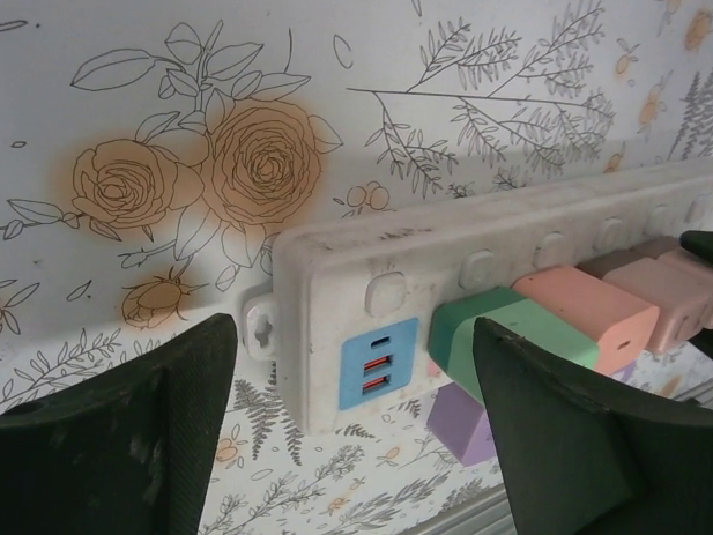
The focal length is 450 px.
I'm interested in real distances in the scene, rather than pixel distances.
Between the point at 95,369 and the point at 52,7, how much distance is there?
4.10 inches

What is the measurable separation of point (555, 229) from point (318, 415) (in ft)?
0.41

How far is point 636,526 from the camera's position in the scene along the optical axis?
0.216 feet

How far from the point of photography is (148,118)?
0.400 feet

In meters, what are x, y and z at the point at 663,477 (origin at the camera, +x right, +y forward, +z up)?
(0.038, 0.056, -0.026)

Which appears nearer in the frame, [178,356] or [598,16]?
[178,356]

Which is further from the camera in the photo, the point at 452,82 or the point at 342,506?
the point at 342,506

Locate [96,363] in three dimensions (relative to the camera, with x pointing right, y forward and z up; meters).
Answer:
(-0.085, 0.145, -0.031)

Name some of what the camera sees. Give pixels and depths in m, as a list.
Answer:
- blue USB panel (377, 362): 0.173 m

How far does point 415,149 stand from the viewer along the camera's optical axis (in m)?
0.17

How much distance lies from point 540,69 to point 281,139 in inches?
4.64

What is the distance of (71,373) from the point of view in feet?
0.47

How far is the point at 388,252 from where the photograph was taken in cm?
15.0

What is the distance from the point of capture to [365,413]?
180 mm

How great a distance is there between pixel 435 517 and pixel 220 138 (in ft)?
1.03

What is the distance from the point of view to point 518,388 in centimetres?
10.6

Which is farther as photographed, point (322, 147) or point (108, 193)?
point (322, 147)

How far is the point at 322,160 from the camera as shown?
0.15 meters
